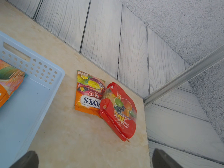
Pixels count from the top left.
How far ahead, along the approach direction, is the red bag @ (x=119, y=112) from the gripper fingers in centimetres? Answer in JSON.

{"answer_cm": 25.0}

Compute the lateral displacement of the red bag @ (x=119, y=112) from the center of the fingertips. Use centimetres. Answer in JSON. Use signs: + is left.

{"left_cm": -7.3}

